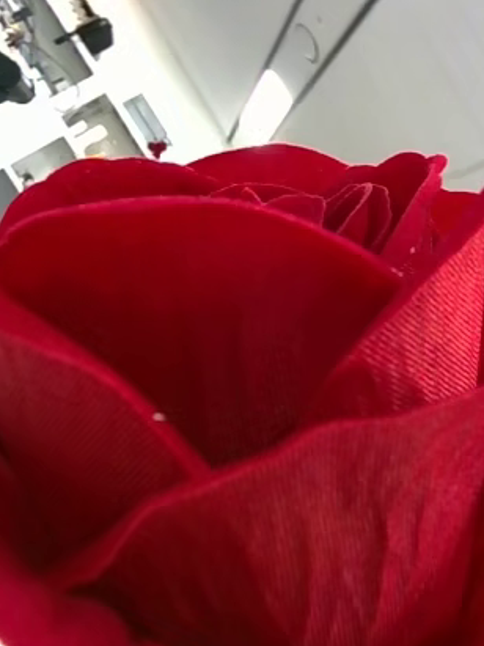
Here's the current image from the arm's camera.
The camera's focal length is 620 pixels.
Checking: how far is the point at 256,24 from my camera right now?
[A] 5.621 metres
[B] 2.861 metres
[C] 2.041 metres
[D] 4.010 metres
D
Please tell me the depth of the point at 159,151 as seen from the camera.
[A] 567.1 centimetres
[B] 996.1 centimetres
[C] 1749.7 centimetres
A
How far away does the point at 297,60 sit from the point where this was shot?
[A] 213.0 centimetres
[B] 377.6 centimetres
B
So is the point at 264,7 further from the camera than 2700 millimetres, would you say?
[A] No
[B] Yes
B
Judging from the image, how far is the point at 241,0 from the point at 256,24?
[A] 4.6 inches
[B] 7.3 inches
B
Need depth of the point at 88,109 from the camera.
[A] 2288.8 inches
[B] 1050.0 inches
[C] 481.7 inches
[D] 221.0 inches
D
